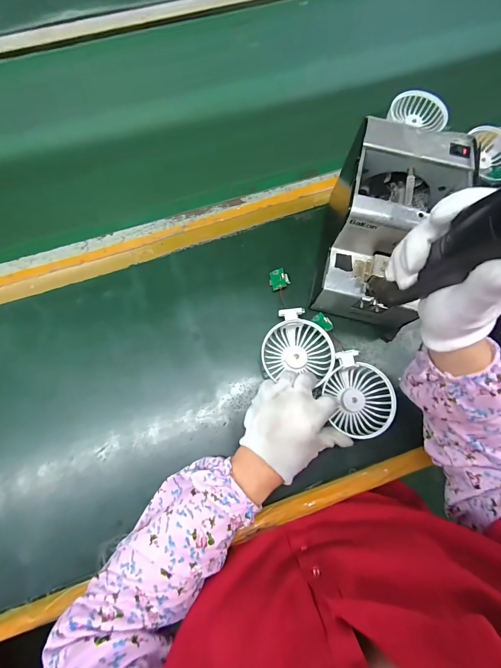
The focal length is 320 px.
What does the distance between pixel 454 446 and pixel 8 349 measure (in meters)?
0.549

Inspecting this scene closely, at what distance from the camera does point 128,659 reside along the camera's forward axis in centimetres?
25.8

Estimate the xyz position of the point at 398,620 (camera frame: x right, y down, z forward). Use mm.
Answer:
(95, 184, 206)

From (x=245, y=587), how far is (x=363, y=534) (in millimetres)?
127

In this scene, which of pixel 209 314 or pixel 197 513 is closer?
pixel 197 513

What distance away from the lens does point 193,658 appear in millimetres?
249

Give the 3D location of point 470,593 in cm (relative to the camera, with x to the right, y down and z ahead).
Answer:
(14.7, 17.3, 21.4)

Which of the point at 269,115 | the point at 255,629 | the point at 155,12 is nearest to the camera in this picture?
the point at 255,629

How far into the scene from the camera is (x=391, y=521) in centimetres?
32.7

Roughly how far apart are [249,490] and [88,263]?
0.367 m

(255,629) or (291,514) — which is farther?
(291,514)

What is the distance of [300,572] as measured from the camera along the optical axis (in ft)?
0.976

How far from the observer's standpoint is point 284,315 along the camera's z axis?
41.8 cm

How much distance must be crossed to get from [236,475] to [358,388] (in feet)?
0.605

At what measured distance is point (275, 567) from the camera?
1.052ft

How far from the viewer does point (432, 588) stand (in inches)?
9.00

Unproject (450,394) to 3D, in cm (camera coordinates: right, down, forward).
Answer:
(17.7, 5.3, 28.4)

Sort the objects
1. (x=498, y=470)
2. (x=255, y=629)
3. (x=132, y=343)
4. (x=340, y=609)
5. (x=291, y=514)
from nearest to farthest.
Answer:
(x=340, y=609)
(x=255, y=629)
(x=498, y=470)
(x=291, y=514)
(x=132, y=343)

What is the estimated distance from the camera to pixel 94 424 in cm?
40.6

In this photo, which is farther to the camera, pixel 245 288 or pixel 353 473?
pixel 245 288

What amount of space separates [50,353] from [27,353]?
32mm

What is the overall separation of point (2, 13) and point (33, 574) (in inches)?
35.03

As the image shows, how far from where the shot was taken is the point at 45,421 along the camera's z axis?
0.408 metres
